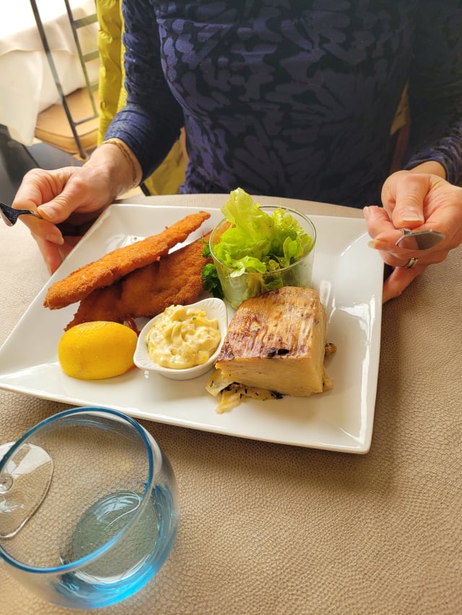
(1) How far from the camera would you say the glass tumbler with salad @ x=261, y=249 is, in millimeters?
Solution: 505 millimeters
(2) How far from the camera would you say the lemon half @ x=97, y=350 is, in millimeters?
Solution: 472 millimeters
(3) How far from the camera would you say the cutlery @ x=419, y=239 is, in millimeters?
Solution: 470 millimeters
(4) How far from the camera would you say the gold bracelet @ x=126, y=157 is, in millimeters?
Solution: 687 millimeters
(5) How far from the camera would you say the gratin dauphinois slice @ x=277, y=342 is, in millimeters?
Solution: 430 millimeters
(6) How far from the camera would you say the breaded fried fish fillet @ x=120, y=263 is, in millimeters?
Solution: 538 millimeters
